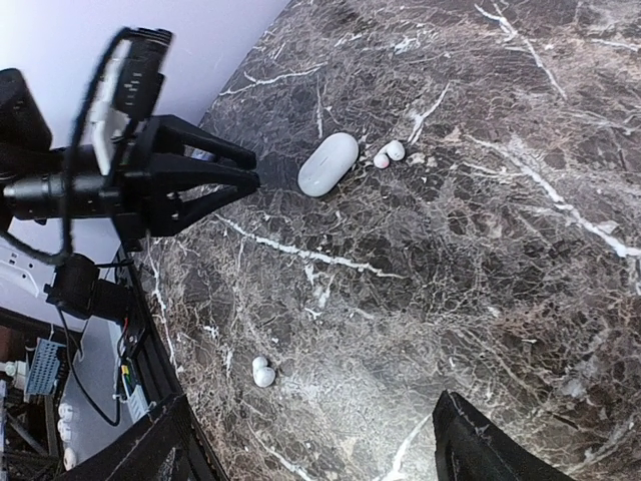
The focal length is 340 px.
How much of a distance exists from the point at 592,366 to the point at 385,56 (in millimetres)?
346

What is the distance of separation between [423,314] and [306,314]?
0.100 m

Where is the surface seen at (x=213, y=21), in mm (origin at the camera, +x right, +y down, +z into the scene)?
(-199, -451, 587)

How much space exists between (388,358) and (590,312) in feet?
0.440

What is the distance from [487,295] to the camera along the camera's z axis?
0.630 feet

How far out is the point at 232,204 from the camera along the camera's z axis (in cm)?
41.5

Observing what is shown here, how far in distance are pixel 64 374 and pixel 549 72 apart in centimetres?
109.5

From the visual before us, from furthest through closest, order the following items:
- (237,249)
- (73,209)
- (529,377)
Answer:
(237,249) > (73,209) > (529,377)

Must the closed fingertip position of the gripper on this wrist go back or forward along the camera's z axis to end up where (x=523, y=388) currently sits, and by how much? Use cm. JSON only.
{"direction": "forward", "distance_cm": 6.3}

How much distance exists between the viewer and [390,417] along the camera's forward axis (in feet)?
0.661

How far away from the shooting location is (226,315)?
1.132 ft

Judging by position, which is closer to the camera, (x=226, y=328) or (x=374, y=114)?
(x=374, y=114)

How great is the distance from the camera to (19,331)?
57.2cm

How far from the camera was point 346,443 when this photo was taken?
21.2 centimetres

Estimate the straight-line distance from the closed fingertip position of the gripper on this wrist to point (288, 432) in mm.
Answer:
182

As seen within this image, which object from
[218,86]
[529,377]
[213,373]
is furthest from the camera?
[218,86]

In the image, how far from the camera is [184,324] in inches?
15.45

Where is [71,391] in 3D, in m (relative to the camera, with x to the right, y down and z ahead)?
(-0.568, 0.355, 0.625)

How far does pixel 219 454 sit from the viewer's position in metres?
0.280

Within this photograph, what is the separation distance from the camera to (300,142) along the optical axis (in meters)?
0.373

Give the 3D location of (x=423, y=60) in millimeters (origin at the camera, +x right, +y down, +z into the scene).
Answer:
(112, -180, 298)

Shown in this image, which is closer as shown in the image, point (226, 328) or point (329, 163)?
point (329, 163)

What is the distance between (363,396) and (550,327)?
0.131 meters

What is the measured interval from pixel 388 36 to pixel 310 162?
194 millimetres

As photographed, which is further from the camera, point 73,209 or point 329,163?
point 329,163

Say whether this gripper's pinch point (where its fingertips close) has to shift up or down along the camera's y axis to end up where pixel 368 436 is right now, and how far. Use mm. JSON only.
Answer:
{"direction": "down", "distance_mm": 80}

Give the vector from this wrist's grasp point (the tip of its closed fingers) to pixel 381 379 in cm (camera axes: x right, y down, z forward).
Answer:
(4.7, 4.1, 12.3)
